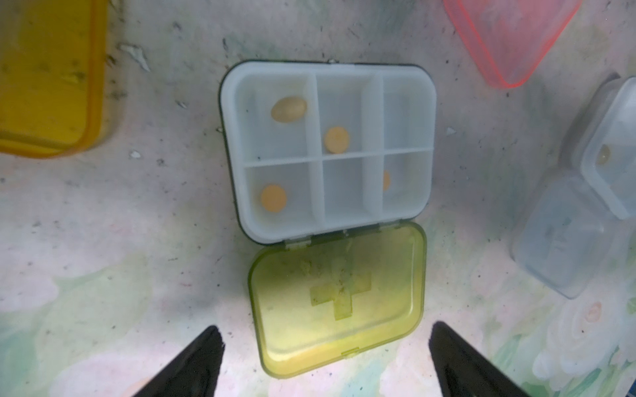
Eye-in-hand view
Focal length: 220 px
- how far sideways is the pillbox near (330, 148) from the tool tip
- Right: 0.3 cm
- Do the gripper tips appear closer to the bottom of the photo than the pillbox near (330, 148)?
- Yes
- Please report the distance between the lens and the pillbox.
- ~10.1 cm
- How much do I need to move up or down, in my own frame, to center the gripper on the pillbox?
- Up: 6.4 cm
